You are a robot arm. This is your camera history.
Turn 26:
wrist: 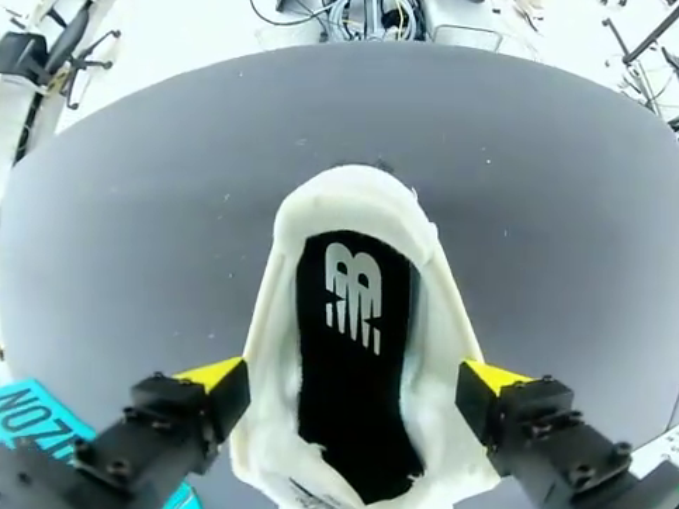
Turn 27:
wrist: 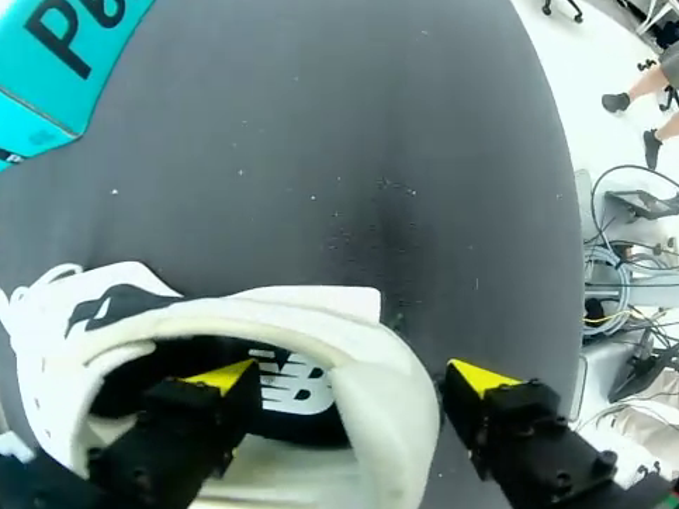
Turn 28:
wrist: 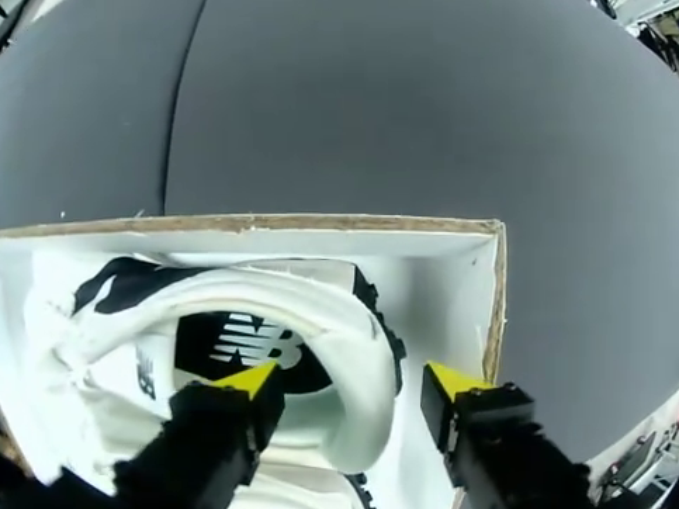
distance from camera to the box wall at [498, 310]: 10cm
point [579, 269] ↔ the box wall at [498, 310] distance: 20cm
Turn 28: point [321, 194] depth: 19cm
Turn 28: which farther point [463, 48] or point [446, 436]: Point [463, 48]
